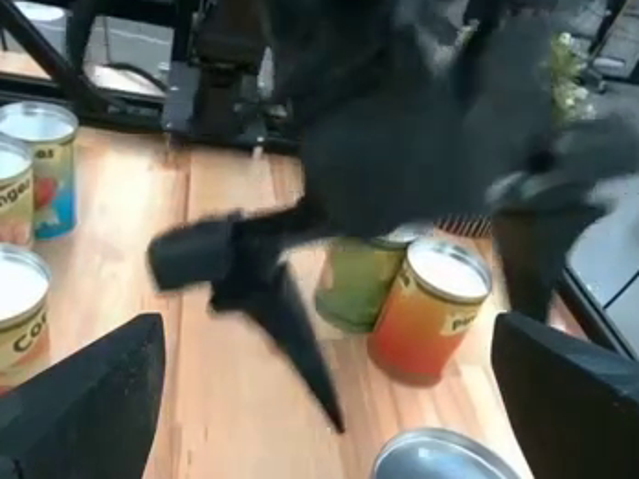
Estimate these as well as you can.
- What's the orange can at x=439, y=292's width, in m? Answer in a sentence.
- The orange can at x=439, y=292 is approximately 0.062 m in width.
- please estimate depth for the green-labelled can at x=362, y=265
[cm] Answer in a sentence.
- From where the picture was taken, the green-labelled can at x=362, y=265 is about 46.8 cm away.
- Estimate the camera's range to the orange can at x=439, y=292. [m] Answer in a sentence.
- Seen from the camera, the orange can at x=439, y=292 lies at a depth of 0.416 m.
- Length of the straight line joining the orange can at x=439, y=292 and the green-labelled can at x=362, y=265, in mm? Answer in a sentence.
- In the real scene, the orange can at x=439, y=292 and the green-labelled can at x=362, y=265 are separated by 72 mm, point to point.
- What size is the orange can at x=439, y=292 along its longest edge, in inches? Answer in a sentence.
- Measured along its longest side, the orange can at x=439, y=292 is about 4.5 in.
